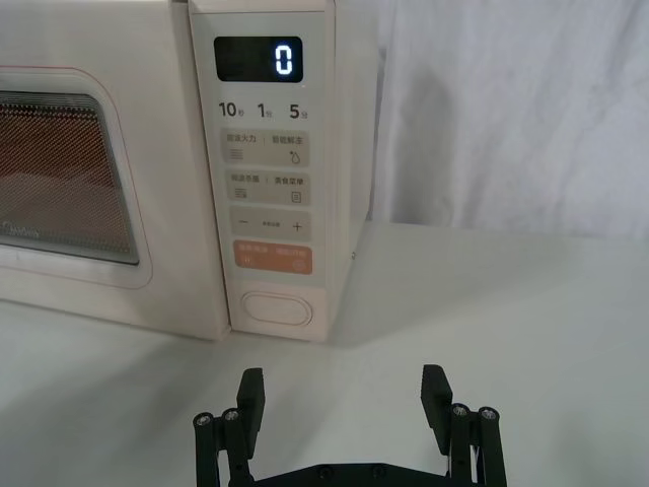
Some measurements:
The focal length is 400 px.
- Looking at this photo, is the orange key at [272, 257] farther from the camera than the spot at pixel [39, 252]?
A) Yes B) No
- B
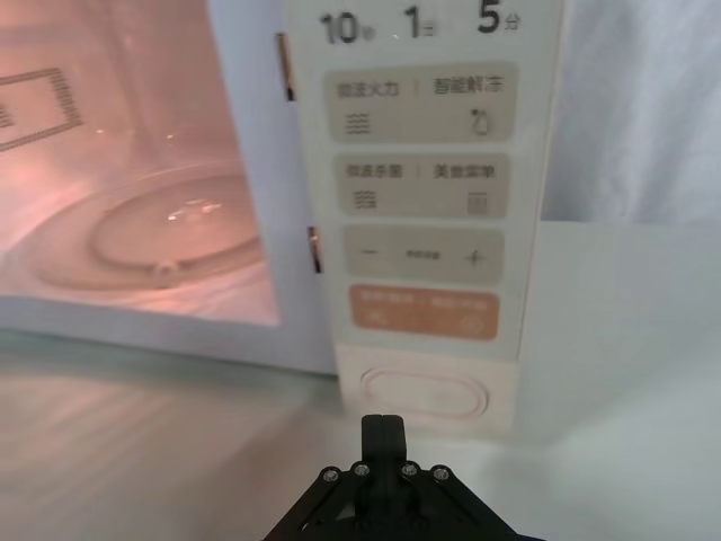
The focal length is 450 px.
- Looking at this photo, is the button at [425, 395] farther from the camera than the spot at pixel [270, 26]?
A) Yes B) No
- A
